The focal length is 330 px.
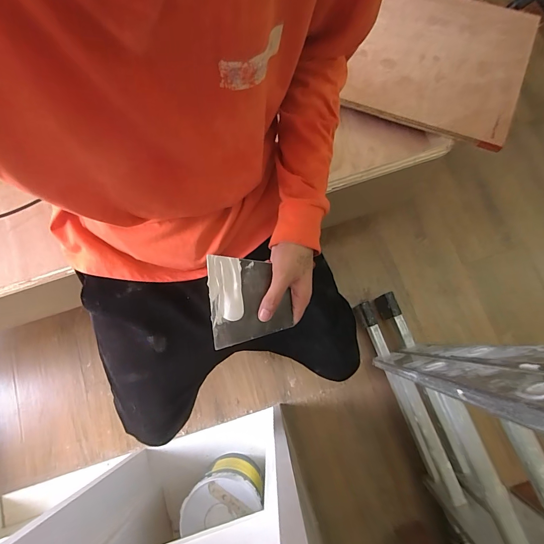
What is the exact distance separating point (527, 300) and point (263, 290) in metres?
0.945

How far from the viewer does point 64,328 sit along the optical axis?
988 millimetres

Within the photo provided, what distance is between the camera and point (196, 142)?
327 millimetres

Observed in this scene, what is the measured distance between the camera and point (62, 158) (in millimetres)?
273

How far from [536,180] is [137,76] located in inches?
51.91

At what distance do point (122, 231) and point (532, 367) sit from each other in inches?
20.31

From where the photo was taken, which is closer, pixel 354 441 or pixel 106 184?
pixel 106 184

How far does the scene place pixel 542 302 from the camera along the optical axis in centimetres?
97.9

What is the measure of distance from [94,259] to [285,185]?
0.287 metres

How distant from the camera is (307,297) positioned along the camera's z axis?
1.304 ft

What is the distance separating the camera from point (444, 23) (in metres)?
0.672

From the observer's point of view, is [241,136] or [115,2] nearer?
[115,2]

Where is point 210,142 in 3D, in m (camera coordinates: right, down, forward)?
(-0.062, -0.130, 0.335)

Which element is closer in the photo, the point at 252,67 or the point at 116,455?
the point at 252,67

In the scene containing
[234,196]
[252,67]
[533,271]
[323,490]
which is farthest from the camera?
[533,271]

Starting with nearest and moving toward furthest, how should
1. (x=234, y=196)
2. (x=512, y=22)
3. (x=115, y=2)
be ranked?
1. (x=115, y=2)
2. (x=234, y=196)
3. (x=512, y=22)

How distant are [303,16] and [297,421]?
2.949ft

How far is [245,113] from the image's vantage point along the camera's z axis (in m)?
0.315

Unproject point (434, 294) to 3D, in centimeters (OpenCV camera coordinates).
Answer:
(49.2, 7.1, 102.3)

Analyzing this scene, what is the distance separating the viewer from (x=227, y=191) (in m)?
0.418

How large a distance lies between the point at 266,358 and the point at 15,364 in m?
0.747

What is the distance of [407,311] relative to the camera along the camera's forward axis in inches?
40.28

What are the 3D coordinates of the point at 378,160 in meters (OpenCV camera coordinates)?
(0.213, -0.222, 0.679)
